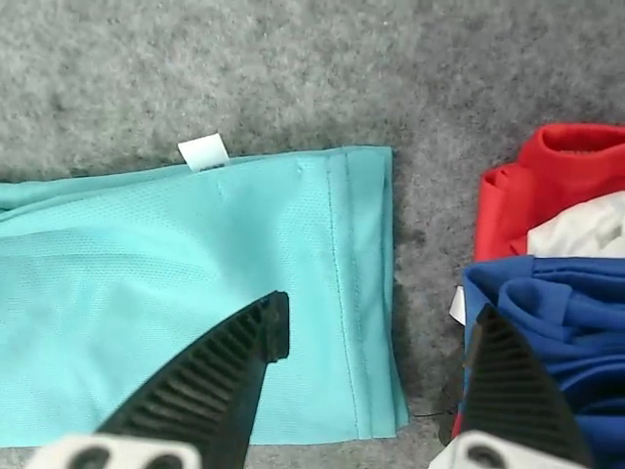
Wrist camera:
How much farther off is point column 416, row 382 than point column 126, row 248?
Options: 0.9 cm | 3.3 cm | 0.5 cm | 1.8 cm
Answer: 3.3 cm
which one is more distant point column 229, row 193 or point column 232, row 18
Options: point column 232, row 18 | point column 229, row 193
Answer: point column 229, row 193
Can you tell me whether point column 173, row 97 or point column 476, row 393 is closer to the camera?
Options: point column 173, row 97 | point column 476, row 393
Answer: point column 476, row 393
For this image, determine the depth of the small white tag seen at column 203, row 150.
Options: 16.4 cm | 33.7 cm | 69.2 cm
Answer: 16.4 cm
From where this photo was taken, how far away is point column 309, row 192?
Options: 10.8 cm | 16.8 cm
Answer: 16.8 cm
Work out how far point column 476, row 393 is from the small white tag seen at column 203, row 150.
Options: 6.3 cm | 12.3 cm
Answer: 12.3 cm
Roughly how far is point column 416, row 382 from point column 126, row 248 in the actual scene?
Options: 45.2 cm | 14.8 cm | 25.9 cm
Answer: 14.8 cm
